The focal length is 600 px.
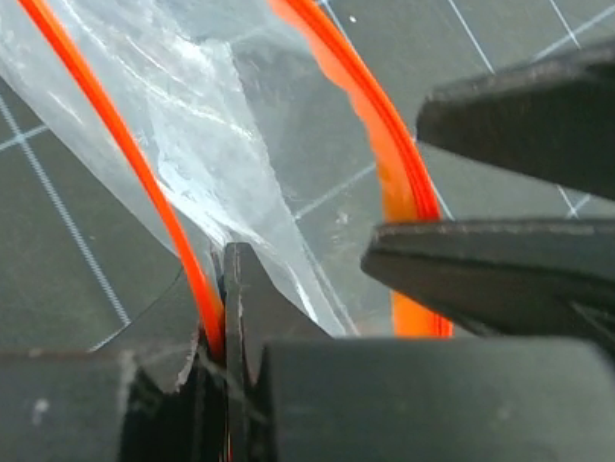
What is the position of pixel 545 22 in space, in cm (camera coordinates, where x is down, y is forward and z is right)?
(-16.7, 48.6, 18.9)

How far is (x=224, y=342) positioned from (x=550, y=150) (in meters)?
0.084

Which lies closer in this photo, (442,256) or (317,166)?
(442,256)

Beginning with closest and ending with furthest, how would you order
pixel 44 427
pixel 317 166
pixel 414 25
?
pixel 44 427 → pixel 317 166 → pixel 414 25

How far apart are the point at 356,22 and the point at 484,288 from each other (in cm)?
32.1

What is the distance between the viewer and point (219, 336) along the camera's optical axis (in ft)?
0.293

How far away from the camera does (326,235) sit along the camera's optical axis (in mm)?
364

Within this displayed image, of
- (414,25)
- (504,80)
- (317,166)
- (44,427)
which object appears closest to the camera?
(44,427)

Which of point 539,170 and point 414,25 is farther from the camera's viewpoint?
point 414,25

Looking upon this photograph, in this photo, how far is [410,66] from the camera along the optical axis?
408mm

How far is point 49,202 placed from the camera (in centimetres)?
28.0

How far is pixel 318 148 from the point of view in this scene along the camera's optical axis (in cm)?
37.3

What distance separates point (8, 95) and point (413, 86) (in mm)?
256

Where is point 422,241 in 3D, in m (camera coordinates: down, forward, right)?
(0.002, 0.110, 0.020)

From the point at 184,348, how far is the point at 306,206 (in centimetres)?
28.8

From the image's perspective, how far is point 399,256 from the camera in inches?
4.44

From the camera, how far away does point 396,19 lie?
40.9 cm

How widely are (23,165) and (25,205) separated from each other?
2.0 centimetres

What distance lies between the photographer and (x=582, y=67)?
11.5 centimetres

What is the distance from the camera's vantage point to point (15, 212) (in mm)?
271

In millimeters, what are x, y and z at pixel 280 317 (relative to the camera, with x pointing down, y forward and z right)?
(13, 94, -4)

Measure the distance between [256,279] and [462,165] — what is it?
328 mm

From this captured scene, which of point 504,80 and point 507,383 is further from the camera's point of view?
point 504,80
